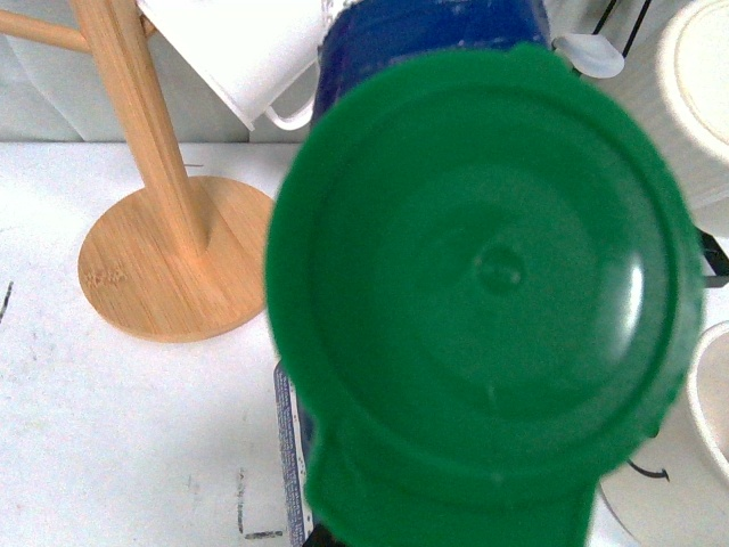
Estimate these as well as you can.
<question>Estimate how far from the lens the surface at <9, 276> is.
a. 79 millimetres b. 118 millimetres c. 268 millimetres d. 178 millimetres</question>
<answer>c. 268 millimetres</answer>
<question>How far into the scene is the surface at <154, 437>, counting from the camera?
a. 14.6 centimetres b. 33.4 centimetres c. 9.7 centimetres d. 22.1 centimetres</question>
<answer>d. 22.1 centimetres</answer>
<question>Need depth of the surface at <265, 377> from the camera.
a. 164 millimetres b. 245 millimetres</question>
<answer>b. 245 millimetres</answer>
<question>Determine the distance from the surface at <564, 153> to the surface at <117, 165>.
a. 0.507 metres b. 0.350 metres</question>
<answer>b. 0.350 metres</answer>
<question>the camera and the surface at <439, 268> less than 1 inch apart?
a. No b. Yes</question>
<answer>a. No</answer>
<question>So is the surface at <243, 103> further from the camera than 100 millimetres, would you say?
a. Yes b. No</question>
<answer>a. Yes</answer>
